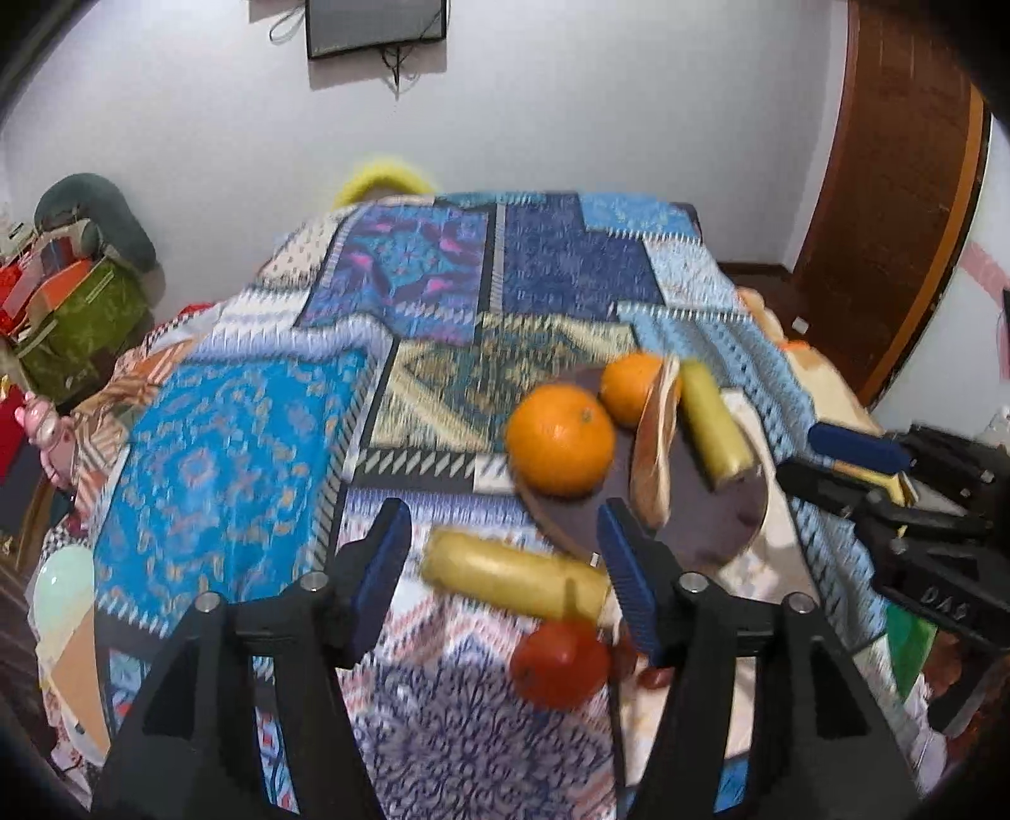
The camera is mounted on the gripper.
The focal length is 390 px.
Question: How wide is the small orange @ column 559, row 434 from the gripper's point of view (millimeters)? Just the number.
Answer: 65

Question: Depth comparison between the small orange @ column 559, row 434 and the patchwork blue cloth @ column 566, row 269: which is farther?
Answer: patchwork blue cloth

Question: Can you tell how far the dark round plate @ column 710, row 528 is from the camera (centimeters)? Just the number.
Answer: 22.7

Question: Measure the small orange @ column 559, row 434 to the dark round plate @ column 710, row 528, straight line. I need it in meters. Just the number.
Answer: 0.128

